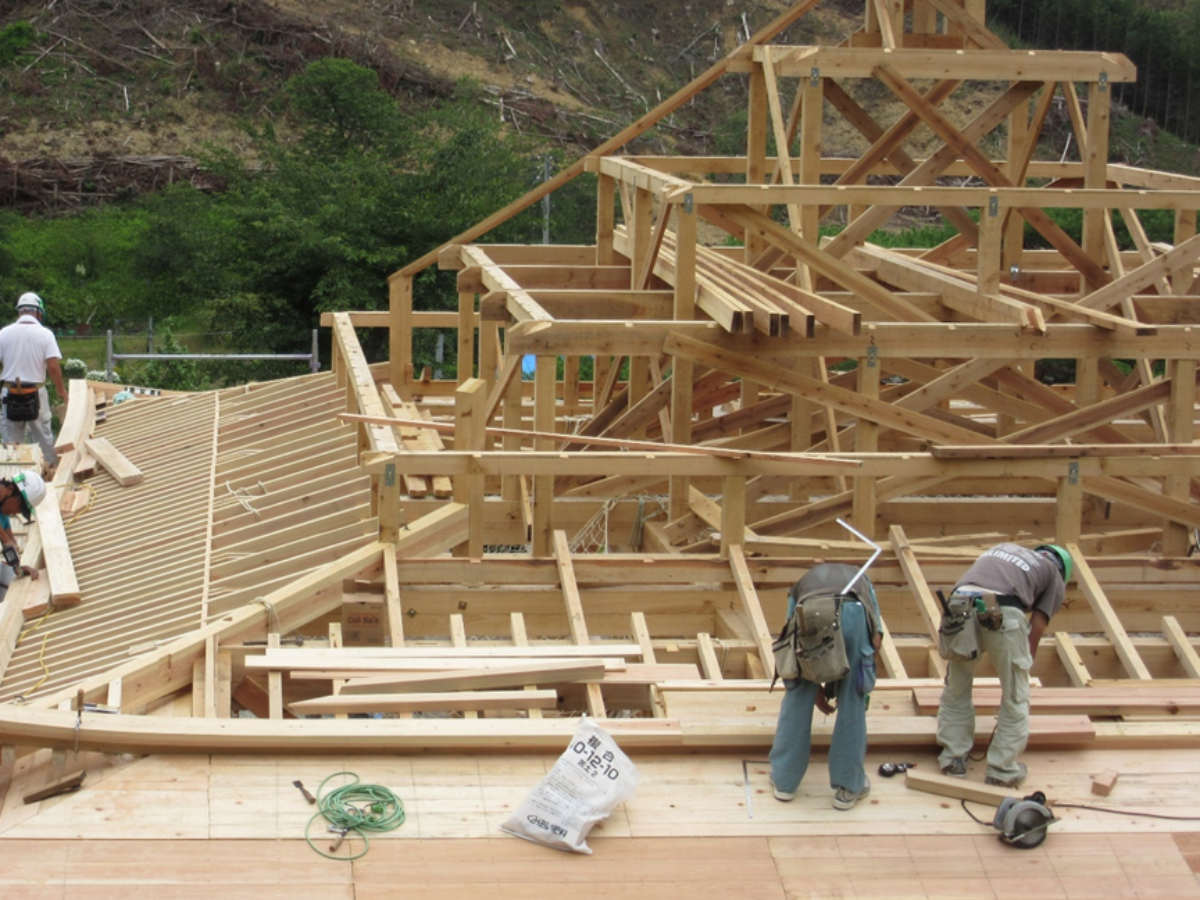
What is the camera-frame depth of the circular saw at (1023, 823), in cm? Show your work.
Opposite edges: (992, 820), (1054, 820)
Physical span across the line of sight: about 25.3 cm
Apparent span = 1054 - 992 = 62 px
Focal length: about 1590 px
Distance from the camera = focal length * physical span / apparent span = 1590 * 25.3 / 62 = 648.8 cm
